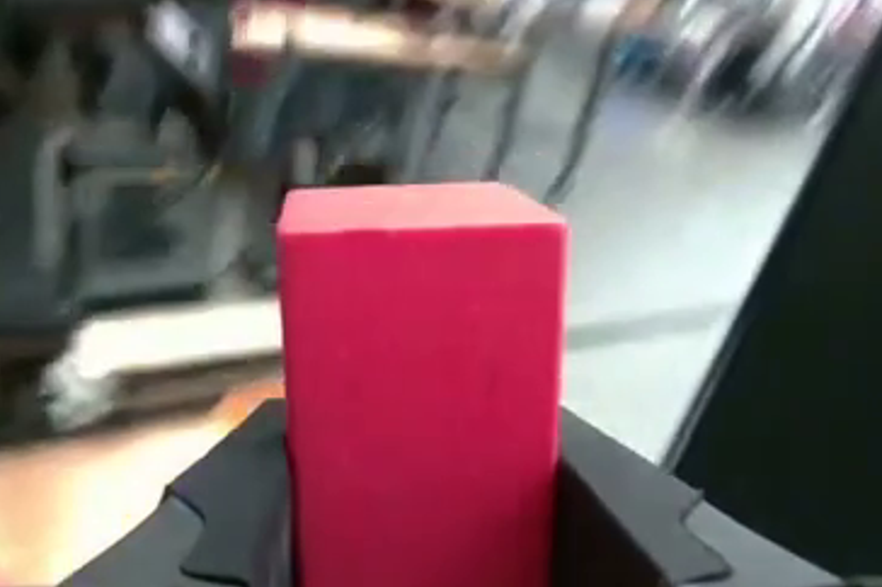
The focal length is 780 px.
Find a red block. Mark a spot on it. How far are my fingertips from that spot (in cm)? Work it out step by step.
Where the fingertips would meet: at (404, 430), depth ≈ 10.9 cm
Red block: at (425, 265), depth ≈ 8.0 cm
Ahead = object depth − fingertip depth = 8.0 − 10.9 = -2.9 cm
Right of the fingertips ≈ -0.1 cm
Down from the fingertips ≈ -2.2 cm
Straight-line distance = √(ahead² + right² + down²) = √((-2.9)² + (-0.1)² + (-2.2)²) = 3.6 cm
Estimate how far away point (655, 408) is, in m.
2.52
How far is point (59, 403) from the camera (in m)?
0.69
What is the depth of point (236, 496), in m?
0.07
